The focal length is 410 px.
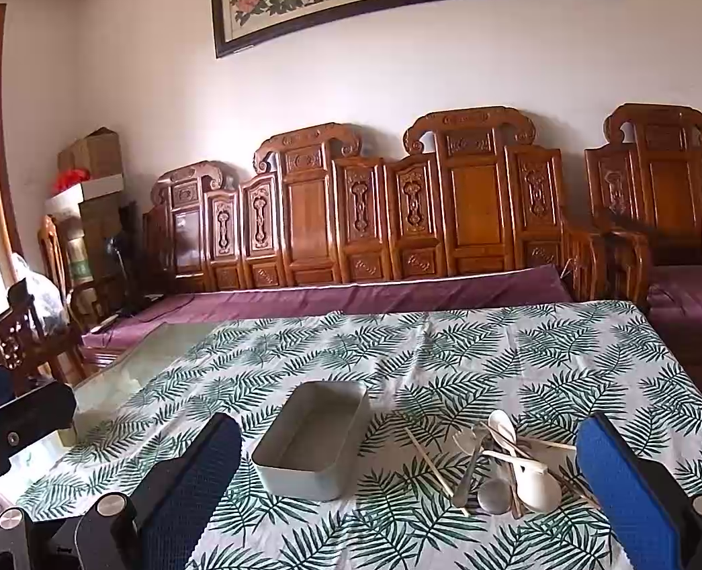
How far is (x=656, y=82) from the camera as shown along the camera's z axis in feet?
3.871

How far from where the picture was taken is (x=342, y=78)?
1.627 metres

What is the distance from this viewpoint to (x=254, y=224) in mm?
1871

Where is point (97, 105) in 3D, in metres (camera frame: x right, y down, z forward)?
(-1.649, -1.135, 2.099)

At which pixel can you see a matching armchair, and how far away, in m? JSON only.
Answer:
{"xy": [700, 225], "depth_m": 1.178}

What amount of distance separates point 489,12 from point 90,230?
214.8 centimetres

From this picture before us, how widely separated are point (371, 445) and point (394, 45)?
1.556 metres

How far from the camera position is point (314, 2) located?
1525mm

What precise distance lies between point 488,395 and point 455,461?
160mm

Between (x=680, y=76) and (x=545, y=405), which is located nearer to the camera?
(x=545, y=405)

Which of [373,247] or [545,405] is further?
[373,247]

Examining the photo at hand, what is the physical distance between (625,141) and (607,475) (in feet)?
5.470

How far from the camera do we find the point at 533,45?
1.325m

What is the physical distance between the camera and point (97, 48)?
1.986 meters

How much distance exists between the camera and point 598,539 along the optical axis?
31.5 centimetres

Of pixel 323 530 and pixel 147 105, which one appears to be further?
pixel 147 105

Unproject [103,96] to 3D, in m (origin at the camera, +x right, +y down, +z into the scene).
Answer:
(-1.587, -1.175, 2.063)

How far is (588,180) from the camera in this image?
4.468 ft
